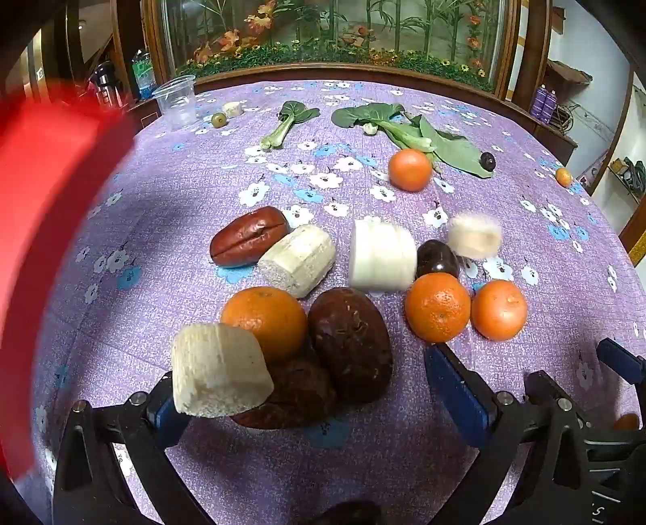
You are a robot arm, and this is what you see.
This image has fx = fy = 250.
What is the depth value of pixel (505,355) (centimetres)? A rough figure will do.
Roughly 11 centimetres from the viewpoint.
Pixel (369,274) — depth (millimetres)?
Close to 115 millimetres.
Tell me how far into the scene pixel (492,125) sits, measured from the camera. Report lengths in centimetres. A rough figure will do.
Pixel (492,125) sits about 35 centimetres away.
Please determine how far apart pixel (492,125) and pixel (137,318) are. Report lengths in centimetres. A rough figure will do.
I'd say 61 centimetres.
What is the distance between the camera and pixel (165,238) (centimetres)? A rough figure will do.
The depth is 16 centimetres.
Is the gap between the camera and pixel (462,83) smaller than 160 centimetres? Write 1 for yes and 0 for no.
1
